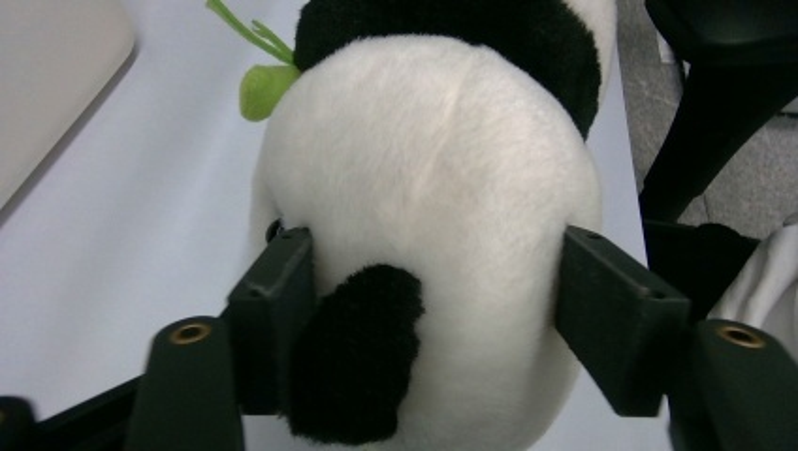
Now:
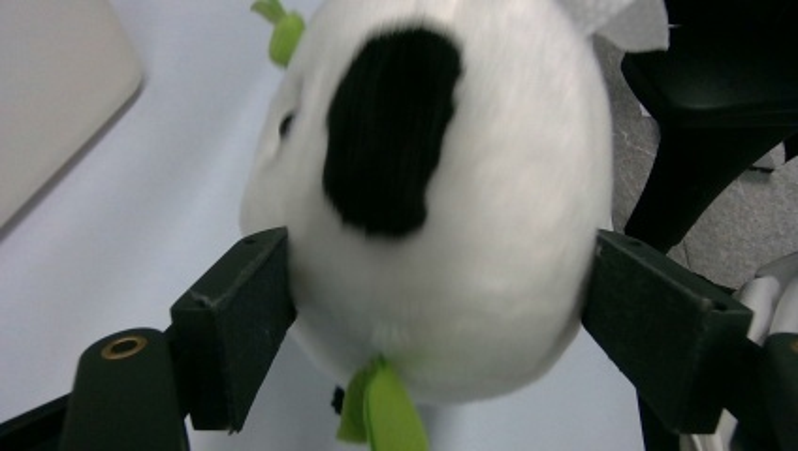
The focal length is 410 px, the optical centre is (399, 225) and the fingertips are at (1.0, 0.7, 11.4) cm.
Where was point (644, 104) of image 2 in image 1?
[670, 43]
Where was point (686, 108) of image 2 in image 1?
[717, 43]
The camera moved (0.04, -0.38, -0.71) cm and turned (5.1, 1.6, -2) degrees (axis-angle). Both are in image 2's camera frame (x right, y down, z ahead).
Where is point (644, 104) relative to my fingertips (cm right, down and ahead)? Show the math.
In image 1: (670, 43)
Lens distortion: small
Corrected for the turn = (670, 43) rotated by (-5.1, -1.6, 2) degrees = (651, 97)
Parallax in x = 651 - 644 = 7 px, too small to triangulate
Depth ≈ 29.4 cm
Right of the camera ≈ 17.8 cm
Down from the camera ≈ -8.8 cm
From the fingertips = (right, down, depth) - fingertips = (17.8, -8.8, 29.4) - (1.0, 0.7, 11.4) = (16.8, -9.5, 18.0) cm
Between the fingers? no
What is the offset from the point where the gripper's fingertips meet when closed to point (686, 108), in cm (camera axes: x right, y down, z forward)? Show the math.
In image 1: (717, 43)
Lens distortion: small
Corrected for the turn = (717, 43) rotated by (-5.1, -1.6, 2) degrees = (694, 99)
Parallax in y = 99 - 108 = -9 px, too small to triangulate
Depth ≈ 27.0 cm
Right of the camera ≈ 19.1 cm
Down from the camera ≈ -7.9 cm
From the fingertips = (right, down, depth) - fingertips = (19.1, -7.9, 27.0) - (1.0, 0.7, 11.4) = (18.1, -8.6, 15.6) cm
Between the fingers? no
